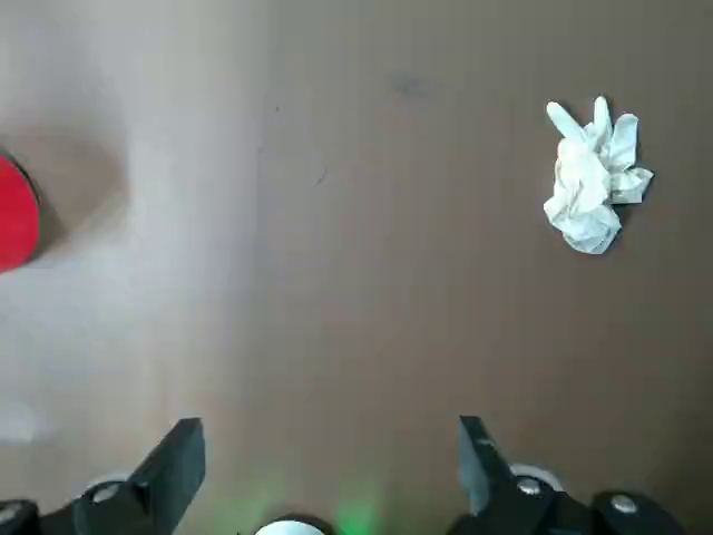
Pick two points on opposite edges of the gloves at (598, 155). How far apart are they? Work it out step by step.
Real size ≈ 19.0 cm
Edge pixels: (597, 253), (600, 96)
Size in the image = √((600 − 597)² + (253 − 96)²) = 157 px
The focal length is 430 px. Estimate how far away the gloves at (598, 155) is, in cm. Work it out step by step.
Distance from the camera = focal length × real size ÷ size in the image = 430 × 19.0 ÷ 157 = 52.0 cm
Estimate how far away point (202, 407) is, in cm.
65.7
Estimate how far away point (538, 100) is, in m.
0.513
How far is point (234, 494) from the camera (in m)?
0.698
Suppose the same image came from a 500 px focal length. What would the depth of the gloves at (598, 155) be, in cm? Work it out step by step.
Distance from the camera = focal length × real size ÷ size in the image = 500 × 19.0 ÷ 157 = 60.5 cm
